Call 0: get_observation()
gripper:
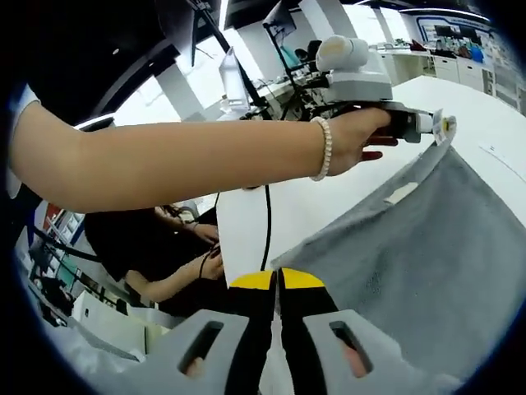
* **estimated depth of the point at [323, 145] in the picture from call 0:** 142 mm
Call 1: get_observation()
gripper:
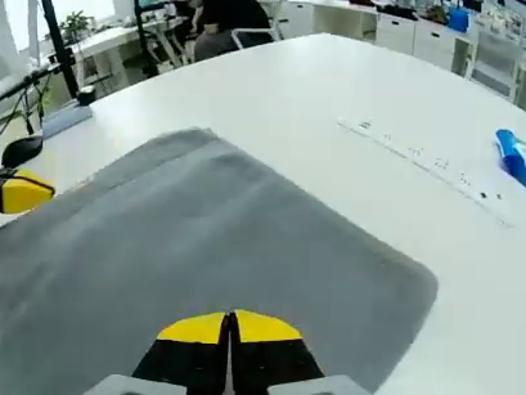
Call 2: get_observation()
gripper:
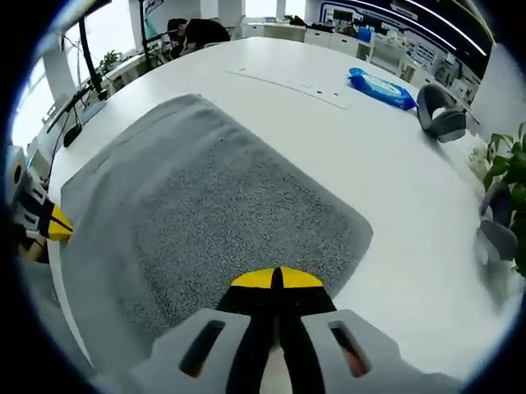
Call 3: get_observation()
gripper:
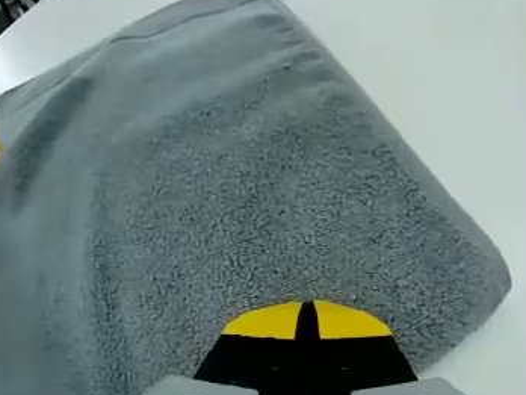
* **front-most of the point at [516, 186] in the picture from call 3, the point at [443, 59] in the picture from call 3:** the point at [516, 186] in the picture from call 3
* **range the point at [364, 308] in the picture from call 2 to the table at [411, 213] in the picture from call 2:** 117 mm
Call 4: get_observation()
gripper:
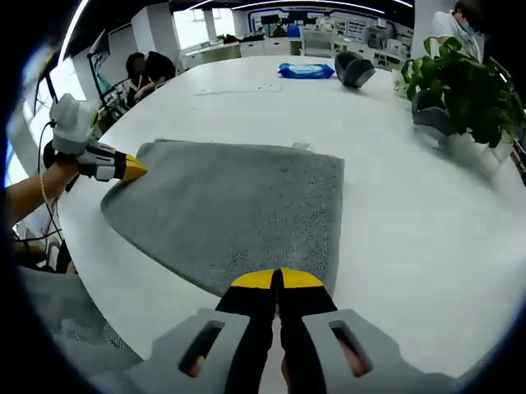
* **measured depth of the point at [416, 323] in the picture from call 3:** 108 mm
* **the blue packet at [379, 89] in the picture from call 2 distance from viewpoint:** 286 mm
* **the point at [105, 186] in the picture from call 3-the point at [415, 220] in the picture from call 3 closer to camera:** the point at [415, 220] in the picture from call 3
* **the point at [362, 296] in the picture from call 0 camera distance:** 150 mm
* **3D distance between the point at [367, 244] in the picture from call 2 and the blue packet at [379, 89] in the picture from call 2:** 360 mm
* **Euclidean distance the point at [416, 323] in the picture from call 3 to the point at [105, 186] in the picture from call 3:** 173 mm
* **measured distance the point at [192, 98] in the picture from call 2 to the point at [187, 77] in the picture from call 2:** 148 mm
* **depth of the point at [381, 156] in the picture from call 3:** 148 mm
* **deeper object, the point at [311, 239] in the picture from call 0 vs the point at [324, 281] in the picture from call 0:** the point at [311, 239] in the picture from call 0
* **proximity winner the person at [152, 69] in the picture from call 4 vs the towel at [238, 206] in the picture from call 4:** the towel
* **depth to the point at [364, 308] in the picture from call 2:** 103 mm
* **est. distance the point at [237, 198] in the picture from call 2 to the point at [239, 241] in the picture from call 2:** 38 mm
